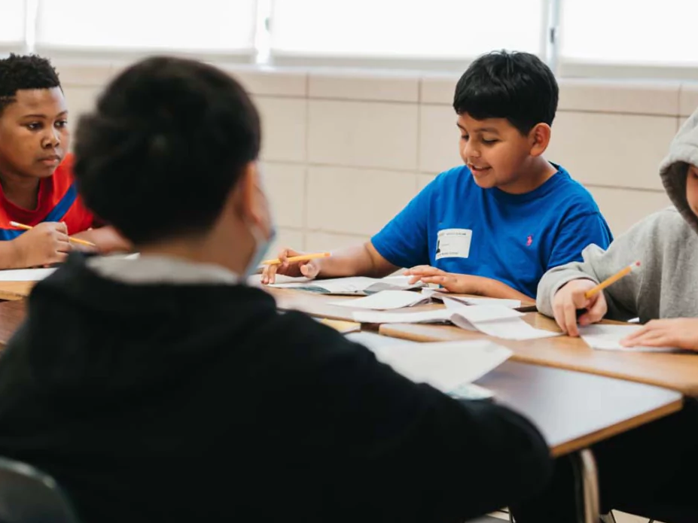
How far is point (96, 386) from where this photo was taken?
119cm

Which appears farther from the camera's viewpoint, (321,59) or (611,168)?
(321,59)

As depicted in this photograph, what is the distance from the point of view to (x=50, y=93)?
3135 mm

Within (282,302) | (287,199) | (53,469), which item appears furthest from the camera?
(287,199)

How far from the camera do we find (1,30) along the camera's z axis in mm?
5899

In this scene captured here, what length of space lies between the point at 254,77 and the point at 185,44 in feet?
1.99

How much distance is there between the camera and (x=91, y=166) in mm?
1235

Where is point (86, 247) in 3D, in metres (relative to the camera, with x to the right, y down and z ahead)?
(-0.69, -0.04, 3.02)

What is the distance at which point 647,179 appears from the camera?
3.90 meters

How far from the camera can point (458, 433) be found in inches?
50.8

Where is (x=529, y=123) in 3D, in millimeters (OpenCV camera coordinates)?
(443, -338, 2785)

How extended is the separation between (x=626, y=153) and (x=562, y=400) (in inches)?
95.1

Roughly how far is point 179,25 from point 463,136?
283 cm

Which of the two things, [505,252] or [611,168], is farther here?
[611,168]

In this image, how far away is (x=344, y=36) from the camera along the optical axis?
4891 mm

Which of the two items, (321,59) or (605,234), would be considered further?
(321,59)

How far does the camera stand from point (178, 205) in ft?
4.07

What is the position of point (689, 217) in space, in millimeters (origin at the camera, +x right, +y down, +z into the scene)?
(653, -84, 2178)

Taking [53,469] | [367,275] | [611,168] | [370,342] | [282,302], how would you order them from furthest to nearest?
[611,168], [367,275], [282,302], [370,342], [53,469]

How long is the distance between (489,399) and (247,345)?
58 cm

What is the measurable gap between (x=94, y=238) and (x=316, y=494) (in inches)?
77.8

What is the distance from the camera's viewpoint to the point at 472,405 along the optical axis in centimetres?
158

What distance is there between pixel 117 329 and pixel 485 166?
1708mm
